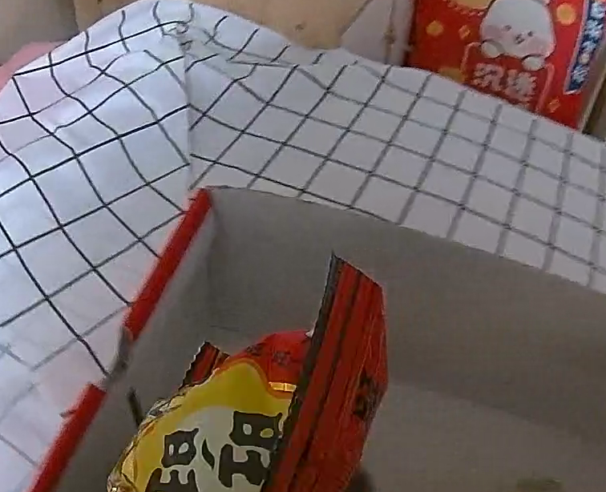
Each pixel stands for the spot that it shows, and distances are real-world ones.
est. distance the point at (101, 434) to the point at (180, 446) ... 0.114m
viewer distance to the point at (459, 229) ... 0.443m
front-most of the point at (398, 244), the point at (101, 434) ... the point at (101, 434)
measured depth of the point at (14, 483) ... 0.277m
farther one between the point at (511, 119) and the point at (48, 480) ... the point at (511, 119)
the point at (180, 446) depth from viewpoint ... 0.116m
